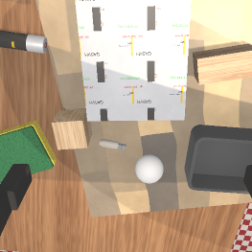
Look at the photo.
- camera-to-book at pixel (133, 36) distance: 0.349 m
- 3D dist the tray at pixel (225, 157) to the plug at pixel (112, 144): 0.176 m
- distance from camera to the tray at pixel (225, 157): 0.453 m
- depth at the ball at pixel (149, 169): 0.425 m
